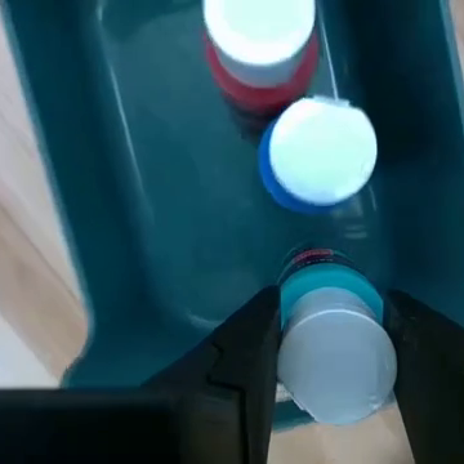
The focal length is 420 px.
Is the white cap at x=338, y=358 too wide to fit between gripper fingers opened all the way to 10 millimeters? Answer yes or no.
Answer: Yes
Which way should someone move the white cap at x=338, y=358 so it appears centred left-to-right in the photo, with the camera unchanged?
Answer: left
